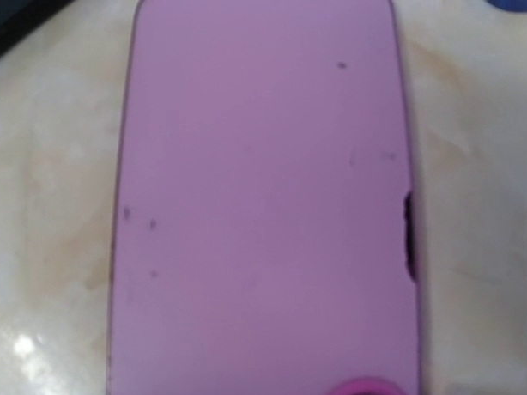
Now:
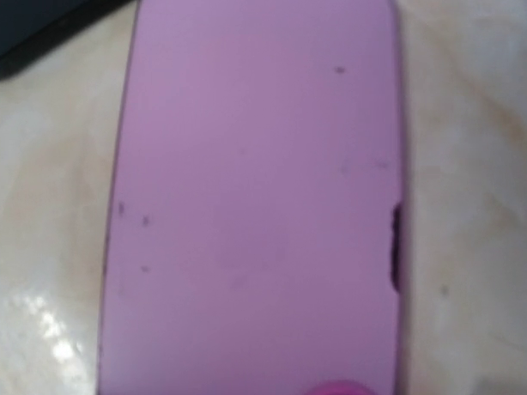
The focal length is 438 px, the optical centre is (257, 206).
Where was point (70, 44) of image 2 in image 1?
[12, 50]
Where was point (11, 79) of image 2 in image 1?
out of view
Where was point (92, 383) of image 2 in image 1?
[55, 375]
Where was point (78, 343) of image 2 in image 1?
[39, 336]
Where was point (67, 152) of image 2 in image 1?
[14, 150]
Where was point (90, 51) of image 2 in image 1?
[31, 54]
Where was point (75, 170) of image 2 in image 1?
[23, 166]
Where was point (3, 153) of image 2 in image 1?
out of view
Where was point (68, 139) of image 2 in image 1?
[14, 138]
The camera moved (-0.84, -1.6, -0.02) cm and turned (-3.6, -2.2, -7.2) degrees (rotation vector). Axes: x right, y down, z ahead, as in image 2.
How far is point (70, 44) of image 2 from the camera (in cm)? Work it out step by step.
Same point in image 1: (12, 50)
Lens distortion: too large to triangulate
Estimated depth: about 11.8 cm
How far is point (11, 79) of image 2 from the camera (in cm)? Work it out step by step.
Same point in image 1: out of view, so can't triangulate
Estimated depth: about 11.8 cm
